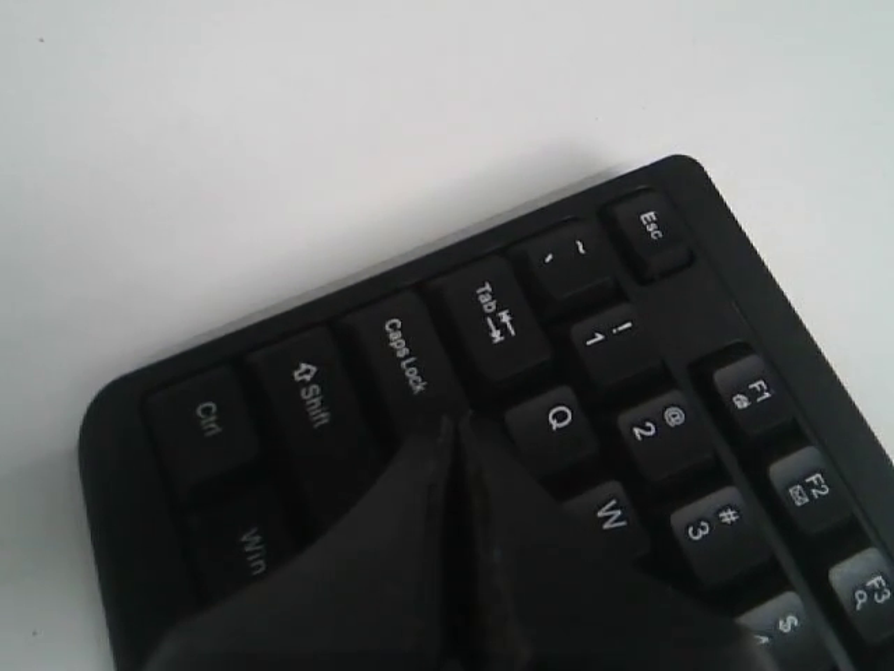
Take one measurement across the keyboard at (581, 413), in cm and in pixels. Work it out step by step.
True size ≈ 14.6 cm
Opposite edges: (87, 413), (859, 413)
Apparent size = 859 - 87 = 772 px
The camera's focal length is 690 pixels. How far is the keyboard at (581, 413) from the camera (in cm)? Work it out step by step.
Distance = focal length · true size / apparent size = 690 · 14.6 / 772 = 13.0 cm
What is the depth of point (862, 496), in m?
0.126
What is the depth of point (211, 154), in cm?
16.6
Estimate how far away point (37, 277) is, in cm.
15.3
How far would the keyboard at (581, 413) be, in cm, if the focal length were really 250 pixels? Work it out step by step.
Distance = focal length · true size / apparent size = 250 · 14.6 / 772 = 4.7 cm
